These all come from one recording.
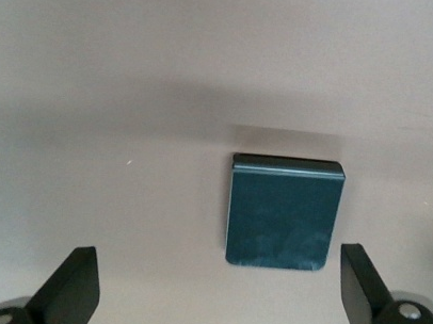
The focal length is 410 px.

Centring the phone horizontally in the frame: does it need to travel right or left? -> left
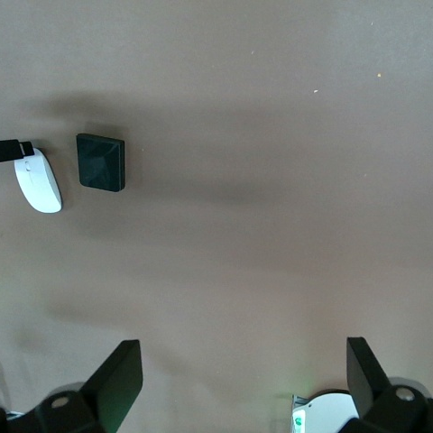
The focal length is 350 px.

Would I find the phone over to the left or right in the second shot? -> left
